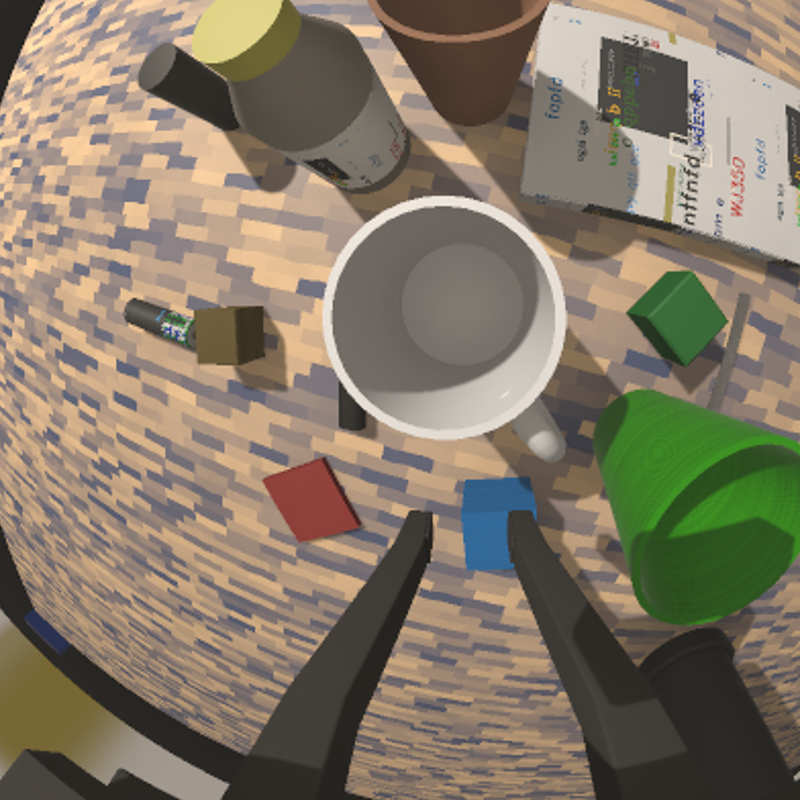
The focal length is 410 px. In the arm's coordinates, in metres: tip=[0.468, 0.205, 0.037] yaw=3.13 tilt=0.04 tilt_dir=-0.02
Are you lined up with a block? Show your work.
Block: at (492, 519)
Where the gripper would land: (477, 422)
Gap right in the picture ≈ 0.008 m
Gap up in the picture ≈ -0.039 m
Picture right, in the arm's axes = (cos(yaw), sin(yaw)) = (cos(3.13), sin(3.13)) = (-1.000, 0.012)
Picture up, in the arm's axes = (-sin(yaw), cos(yaw)) = (-0.012, -1.000)
Move = gap right × picture right + gap up × picture up = 0.008 × (-1.000, 0.012) + (-0.039) × (-0.012, -1.000) = (-0.008, 0.039) m
Goal = tip + move = (0.468, 0.205) + (-0.008, 0.039) = (0.460, 0.244) m
Distance to move = √((-0.008)² + 0.039²) = 0.040 m
Lined up (within 0.02 m)? 0.040 ≥ 0.02, so no
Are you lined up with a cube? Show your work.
Cube: at (229, 335)
Where the gripper would land: (477, 422)
Gap right in the picture ≈ -0.131 m
Gap up in the picture ≈ 0.054 m
Picture right, in the arm's axes = (cos(yaw), sin(yaw)) = (cos(3.13), sin(3.13)) = (-1.000, 0.012)
Picture up, in the arm's axes = (-sin(yaw), cos(yaw)) = (-0.012, -1.000)
Move = gap right × picture right + gap up × picture up = -0.131 × (-1.000, 0.012) + 0.054 × (-0.012, -1.000) = (0.130, -0.056) m
Goal = tip + move = (0.468, 0.205) + (0.130, -0.056) = (0.598, 0.149) m
Distance to move = √(0.130² + (-0.056)²) = 0.142 m
Lined up (within 0.02 m)? 0.142 ≥ 0.02, so no
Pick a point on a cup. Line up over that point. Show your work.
Cup: at (713, 517)
Where the gripper would land: (477, 422)
Gap right in the picture ≈ 0.117 m
Gap up in the picture ≈ -0.032 m
Picture right, in the arm's axes = (cos(yaw), sin(yaw)) = (cos(3.13), sin(3.13)) = (-1.000, 0.012)
Picture up, in the arm's axes = (-sin(yaw), cos(yaw)) = (-0.012, -1.000)
Move = gap right × picture right + gap up × picture up = 0.117 × (-1.000, 0.012) + (-0.032) × (-0.012, -1.000) = (-0.117, 0.033) m
Goal = tip + move = (0.468, 0.205) + (-0.117, 0.033) = (0.351, 0.238) m
Distance to move = √((-0.117)² + 0.033²) = 0.122 m
Lined up before the move (within 0.02 m)? 0.122 ≥ 0.02, so no
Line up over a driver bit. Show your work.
Driver bit: at (729, 352)
Where the gripper would land: (477, 422)
Gap right in the picture ≈ 0.148 m
Gap up in the picture ≈ 0.041 m
Picture right, in the arm's axes = (cos(yaw), sin(yaw)) = (cos(3.13), sin(3.13)) = (-1.000, 0.012)
Picture up, in the arm's axes = (-sin(yaw), cos(yaw)) = (-0.012, -1.000)
Move = gap right × picture right + gap up × picture up = 0.148 × (-1.000, 0.012) + 0.041 × (-0.012, -1.000) = (-0.148, -0.039) m
Goal = tip + move = (0.468, 0.205) + (-0.148, -0.039) = (0.320, 0.166) m
Distance to move = √((-0.148)² + (-0.039)²) = 0.153 m
Lined up before the move (within 0.02 m)? 0.153 ≥ 0.02, so no
